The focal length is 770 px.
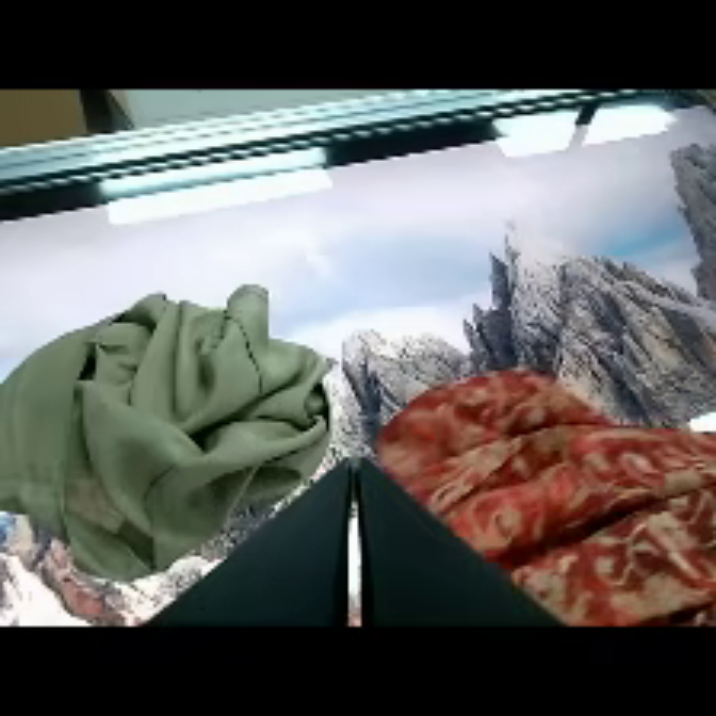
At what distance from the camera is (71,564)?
0.661 metres

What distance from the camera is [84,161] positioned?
0.960 m

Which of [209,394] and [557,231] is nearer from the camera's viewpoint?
[209,394]

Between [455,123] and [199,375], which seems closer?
[199,375]

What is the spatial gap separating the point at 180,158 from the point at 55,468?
0.483 meters

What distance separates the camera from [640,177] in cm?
107.5

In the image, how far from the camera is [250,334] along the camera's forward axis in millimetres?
705

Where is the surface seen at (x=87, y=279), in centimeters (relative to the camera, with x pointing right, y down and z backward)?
(-27.9, -10.2, -86.9)

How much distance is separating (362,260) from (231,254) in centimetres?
15.7

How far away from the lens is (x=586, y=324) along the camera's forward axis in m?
0.904

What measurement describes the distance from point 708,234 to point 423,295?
0.416m

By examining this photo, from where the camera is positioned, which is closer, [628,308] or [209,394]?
[209,394]

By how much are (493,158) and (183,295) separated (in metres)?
0.487

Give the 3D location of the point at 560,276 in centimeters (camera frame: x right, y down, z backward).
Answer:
(27.9, -11.5, -94.6)

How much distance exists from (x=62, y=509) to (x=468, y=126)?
2.539ft

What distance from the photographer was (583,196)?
40.87 inches

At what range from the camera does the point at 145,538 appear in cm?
65.3

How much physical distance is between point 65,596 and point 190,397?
0.645 feet

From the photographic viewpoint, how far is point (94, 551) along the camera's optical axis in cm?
65.1

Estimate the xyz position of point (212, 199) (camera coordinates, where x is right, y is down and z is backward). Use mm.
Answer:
(-153, -214, -964)

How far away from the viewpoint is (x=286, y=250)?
0.924 m
